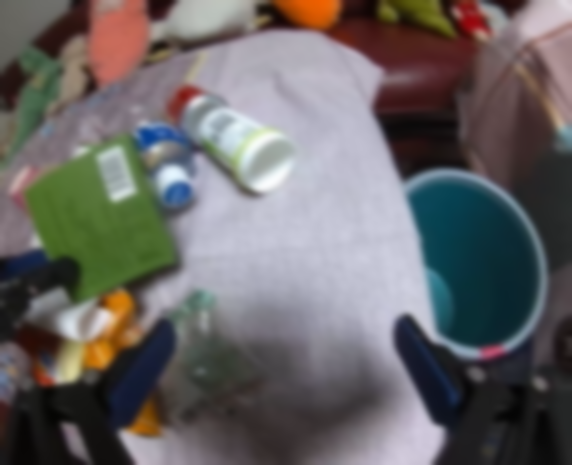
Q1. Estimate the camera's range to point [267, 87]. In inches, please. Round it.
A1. Roughly 13 inches

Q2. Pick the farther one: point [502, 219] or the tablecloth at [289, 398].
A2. Point [502, 219]

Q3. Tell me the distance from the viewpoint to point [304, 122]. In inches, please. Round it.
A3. Roughly 11 inches

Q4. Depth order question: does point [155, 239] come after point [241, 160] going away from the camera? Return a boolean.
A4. False

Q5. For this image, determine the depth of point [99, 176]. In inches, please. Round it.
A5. Roughly 5 inches

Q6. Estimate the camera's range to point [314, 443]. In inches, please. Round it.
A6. Roughly 5 inches

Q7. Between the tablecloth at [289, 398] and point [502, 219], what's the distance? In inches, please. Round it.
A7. Roughly 14 inches

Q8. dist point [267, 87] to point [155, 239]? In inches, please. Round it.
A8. Roughly 10 inches

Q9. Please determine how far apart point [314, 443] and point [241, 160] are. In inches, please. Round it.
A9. Roughly 8 inches

